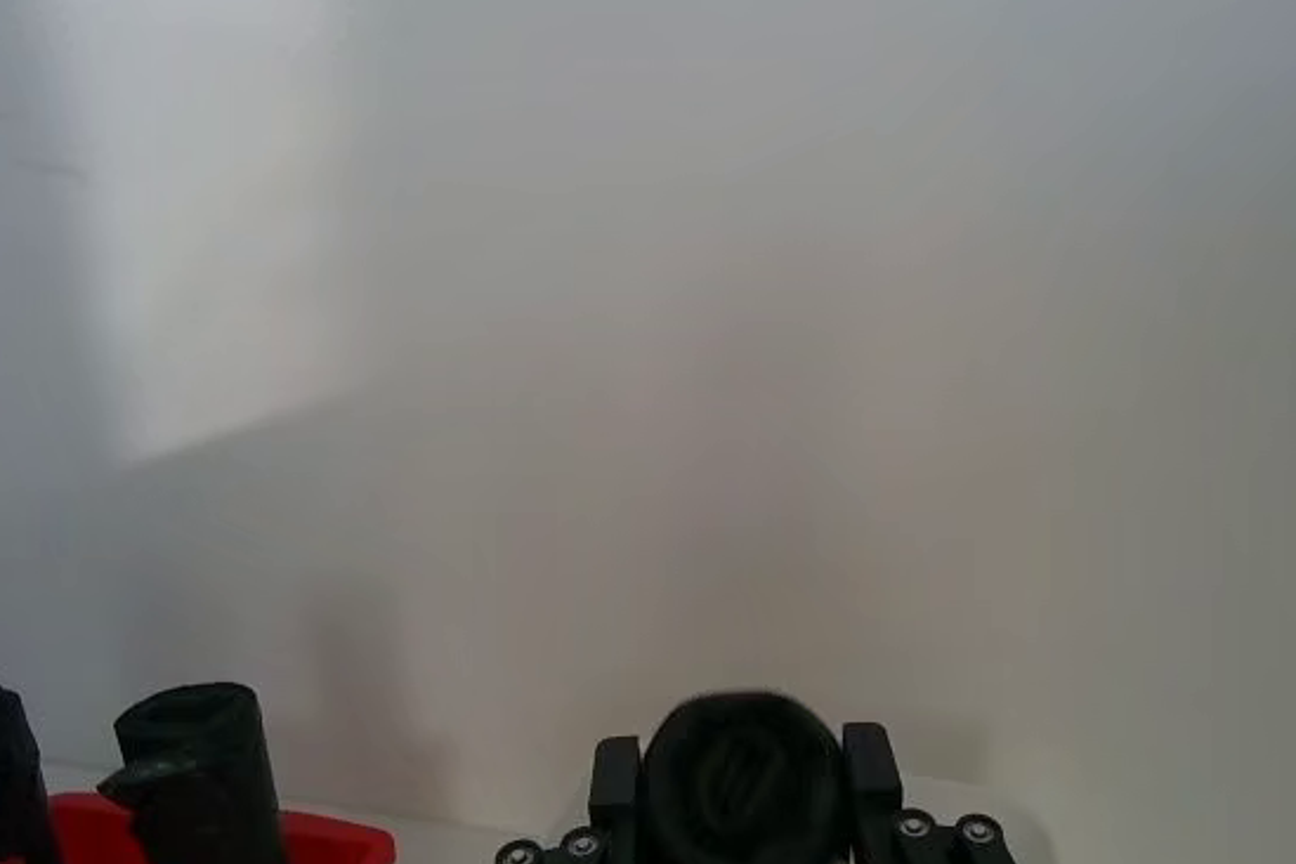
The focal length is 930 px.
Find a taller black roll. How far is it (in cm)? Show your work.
Position in the image: (742, 815)
Opposite edges: (643, 832), (846, 832)
Apparent span = 846 - 643 = 203 px
Physical span ~ 3.1 cm
Depth = focal length * physical span / apparent span = 930 * 3.1 / 203 = 14.2 cm
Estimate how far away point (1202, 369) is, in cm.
38.4
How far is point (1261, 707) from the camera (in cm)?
42.6
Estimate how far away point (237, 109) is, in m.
0.424
